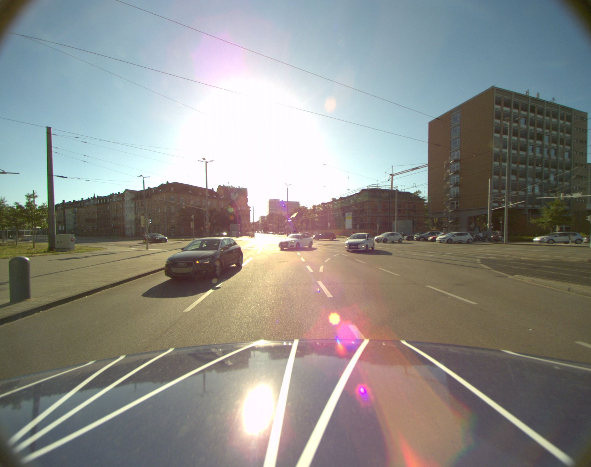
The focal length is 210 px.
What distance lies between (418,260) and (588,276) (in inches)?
233

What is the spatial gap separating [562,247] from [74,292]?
3434cm

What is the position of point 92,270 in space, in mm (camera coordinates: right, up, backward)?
(-9576, -1623, -9725)

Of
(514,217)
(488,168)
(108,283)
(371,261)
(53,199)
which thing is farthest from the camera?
(488,168)

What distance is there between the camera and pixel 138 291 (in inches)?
242

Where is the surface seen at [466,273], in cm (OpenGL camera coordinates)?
(698, -154, -851)

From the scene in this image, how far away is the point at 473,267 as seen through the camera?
989 centimetres

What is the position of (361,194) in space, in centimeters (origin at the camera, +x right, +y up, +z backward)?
(1893, 1214, -6061)

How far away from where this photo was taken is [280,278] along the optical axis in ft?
24.7

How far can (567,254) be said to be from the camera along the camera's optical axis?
47.2 ft

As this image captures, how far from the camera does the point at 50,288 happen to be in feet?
20.9

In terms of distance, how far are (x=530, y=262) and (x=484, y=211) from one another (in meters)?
58.2

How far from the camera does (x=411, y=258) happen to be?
42.6 ft

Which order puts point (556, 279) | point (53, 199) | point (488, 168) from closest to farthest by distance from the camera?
point (556, 279)
point (53, 199)
point (488, 168)

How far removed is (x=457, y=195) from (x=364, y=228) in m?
31.1

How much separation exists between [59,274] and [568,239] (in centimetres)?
3921

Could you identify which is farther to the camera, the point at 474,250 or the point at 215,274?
the point at 474,250

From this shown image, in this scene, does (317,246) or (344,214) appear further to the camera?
(344,214)

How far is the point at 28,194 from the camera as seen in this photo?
2057cm

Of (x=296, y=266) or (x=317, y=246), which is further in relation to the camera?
(x=317, y=246)

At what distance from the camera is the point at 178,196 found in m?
72.1

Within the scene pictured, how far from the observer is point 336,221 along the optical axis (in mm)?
78082

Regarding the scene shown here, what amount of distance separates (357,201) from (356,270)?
180 ft
